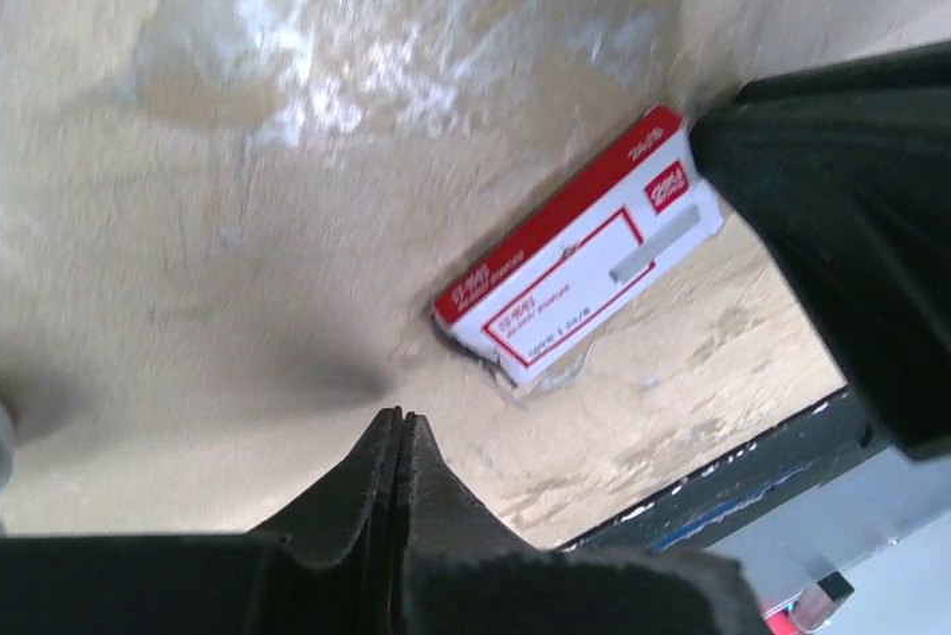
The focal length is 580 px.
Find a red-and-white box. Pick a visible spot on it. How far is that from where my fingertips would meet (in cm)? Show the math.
Where the fingertips would meet: pixel (403, 422), depth ≈ 14.8 cm
Red-and-white box: pixel (632, 215), depth ≈ 13.2 cm
Ahead = object depth − fingertip depth = 13.2 − 14.8 = -1.6 cm
Right of the fingertips ≈ 5.4 cm
Down from the fingertips ≈ -5.0 cm
Straight-line distance = √(ahead² + right² + down²) = √((-1.6)² + 5.4² + (-5.0)²) = 7.5 cm
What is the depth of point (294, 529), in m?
0.076
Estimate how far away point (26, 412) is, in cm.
11.6
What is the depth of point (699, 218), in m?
0.141
